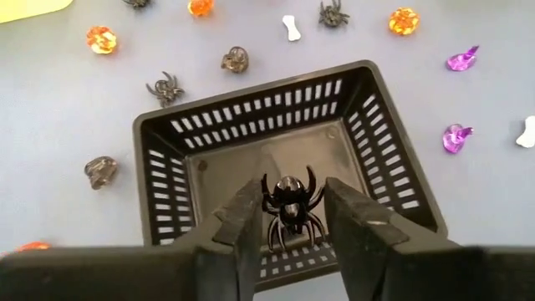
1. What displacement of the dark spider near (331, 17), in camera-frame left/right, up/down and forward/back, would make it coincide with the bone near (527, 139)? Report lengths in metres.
0.135 right; 0.111 down; 0.043 back
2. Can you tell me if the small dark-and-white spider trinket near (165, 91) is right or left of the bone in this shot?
left
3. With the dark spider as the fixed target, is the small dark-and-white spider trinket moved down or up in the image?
up
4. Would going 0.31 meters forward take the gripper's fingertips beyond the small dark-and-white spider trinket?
Yes
